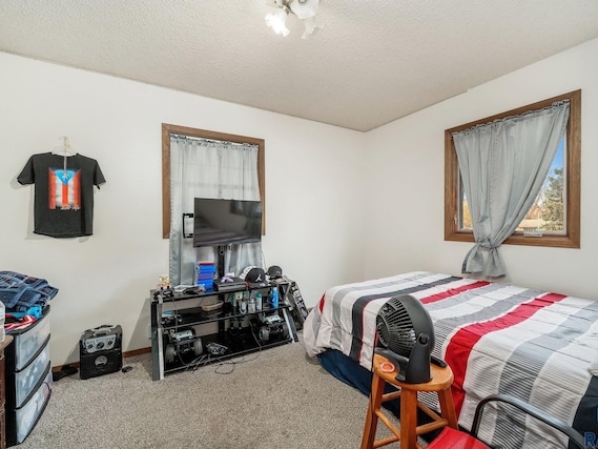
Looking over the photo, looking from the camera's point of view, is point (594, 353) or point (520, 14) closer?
point (594, 353)

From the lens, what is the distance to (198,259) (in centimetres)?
285

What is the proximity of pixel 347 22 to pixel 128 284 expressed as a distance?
9.34ft

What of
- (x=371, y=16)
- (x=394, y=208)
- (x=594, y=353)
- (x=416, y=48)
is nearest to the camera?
(x=594, y=353)

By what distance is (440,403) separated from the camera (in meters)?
1.19

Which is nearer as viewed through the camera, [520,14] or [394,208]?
[520,14]

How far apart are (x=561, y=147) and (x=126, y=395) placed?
13.1ft

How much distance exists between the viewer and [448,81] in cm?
272

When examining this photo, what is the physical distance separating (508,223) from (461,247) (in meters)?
0.53

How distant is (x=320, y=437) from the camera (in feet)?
5.19

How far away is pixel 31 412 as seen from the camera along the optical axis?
1638 millimetres

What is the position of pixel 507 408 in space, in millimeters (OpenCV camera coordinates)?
(922, 816, 1228)

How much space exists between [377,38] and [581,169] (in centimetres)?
191

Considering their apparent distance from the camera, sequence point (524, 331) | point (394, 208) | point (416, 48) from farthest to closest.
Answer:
point (394, 208) → point (416, 48) → point (524, 331)

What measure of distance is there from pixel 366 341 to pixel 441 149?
2392 mm

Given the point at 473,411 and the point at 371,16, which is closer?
the point at 473,411

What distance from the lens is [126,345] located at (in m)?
2.57

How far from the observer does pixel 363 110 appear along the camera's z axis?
340 cm

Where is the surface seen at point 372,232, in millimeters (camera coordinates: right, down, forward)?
(1088, 126, 4074)

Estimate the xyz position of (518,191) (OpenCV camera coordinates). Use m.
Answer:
(1.99, -0.29, 2.51)

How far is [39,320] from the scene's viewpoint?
1763mm

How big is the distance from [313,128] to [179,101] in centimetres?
169

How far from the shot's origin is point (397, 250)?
3.69 m
